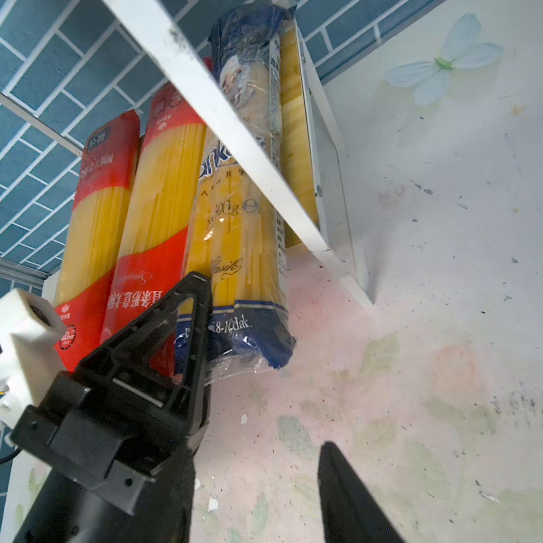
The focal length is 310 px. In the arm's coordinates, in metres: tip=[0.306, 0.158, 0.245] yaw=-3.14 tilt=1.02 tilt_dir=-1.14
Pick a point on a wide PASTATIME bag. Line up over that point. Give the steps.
Wide PASTATIME bag: pixel (109, 161)
Spot straight below the gripper: (394, 436)
Gap right in the image ≈ -0.206 m
Gap up in the image ≈ 0.248 m
Image right, in the arm's axes = (cos(yaw), sin(yaw)) = (cos(-3.14), sin(-3.14)) = (-1.000, -0.002)
Image up, in the arm's axes = (-sin(yaw), cos(yaw)) = (0.002, -1.000)
Move = gap right × image right + gap up × image up = -0.206 × (-1.000, -0.002) + 0.248 × (0.002, -1.000) = (0.206, -0.248) m
Target = tip + move = (0.306, 0.158) + (0.206, -0.248) = (0.512, -0.090) m
Length of the move = √(0.206² + (-0.248)²) = 0.322 m
Lined up to begin with (within 0.02 m)? 0.322 ≥ 0.02, so no
